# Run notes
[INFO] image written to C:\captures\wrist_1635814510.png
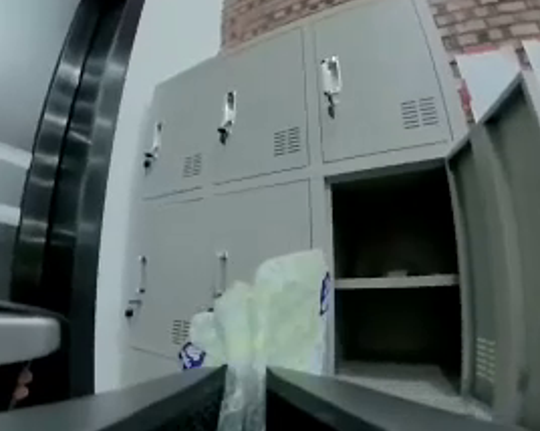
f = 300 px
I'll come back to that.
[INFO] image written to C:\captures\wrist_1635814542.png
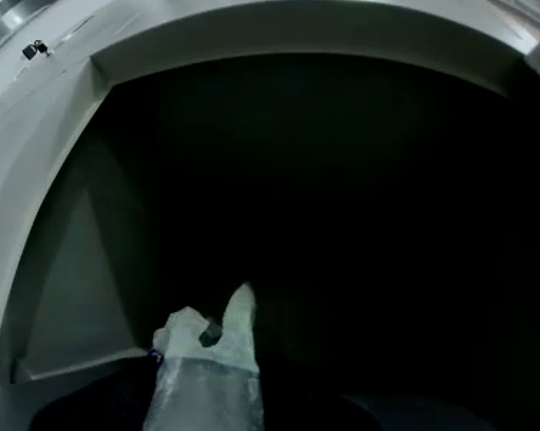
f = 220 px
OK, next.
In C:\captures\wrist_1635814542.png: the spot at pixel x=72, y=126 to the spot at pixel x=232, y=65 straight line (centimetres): 10
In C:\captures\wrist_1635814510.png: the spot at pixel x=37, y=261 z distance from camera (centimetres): 80
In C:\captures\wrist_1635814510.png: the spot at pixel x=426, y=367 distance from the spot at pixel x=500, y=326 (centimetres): 38
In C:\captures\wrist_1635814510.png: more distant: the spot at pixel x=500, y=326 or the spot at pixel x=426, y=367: spot at pixel x=426, y=367
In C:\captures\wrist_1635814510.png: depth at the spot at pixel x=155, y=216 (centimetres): 86
